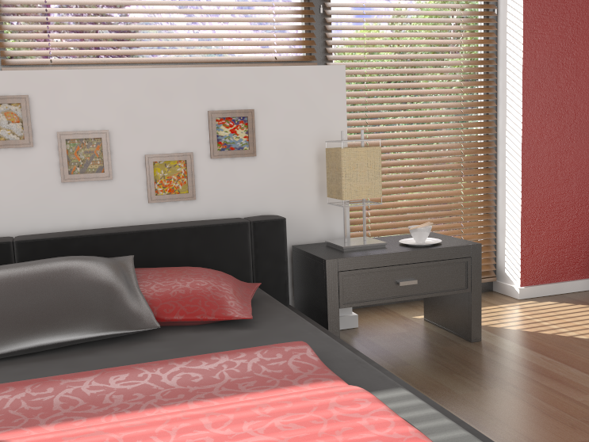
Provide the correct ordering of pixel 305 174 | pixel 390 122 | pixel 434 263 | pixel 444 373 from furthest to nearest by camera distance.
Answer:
pixel 390 122 → pixel 305 174 → pixel 434 263 → pixel 444 373

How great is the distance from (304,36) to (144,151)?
1001 millimetres

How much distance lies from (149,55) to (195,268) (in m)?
1.21

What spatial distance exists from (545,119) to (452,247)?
1151mm

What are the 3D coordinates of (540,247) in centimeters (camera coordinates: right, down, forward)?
(129, 14, 372)

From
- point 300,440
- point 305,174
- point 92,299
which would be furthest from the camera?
point 305,174

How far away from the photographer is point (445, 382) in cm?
254

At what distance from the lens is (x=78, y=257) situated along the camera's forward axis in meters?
2.26

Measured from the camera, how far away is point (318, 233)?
3.19 meters

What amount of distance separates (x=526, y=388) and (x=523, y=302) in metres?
1.23

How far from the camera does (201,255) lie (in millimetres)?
2824

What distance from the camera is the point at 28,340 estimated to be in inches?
78.5

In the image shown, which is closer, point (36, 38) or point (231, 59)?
point (36, 38)

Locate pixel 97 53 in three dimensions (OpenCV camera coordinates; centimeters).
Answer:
(-85, -73, 305)

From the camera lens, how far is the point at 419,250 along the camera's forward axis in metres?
2.86

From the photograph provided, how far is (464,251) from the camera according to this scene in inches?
116

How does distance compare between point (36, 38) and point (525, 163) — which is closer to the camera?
point (36, 38)

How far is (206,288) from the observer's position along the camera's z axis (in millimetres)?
2319

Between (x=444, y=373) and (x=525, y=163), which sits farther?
(x=525, y=163)

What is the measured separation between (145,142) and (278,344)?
1335mm

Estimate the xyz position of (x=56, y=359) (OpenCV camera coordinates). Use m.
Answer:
(-0.68, 0.39, 1.97)

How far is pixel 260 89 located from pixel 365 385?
168 centimetres

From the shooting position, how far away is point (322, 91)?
3120mm
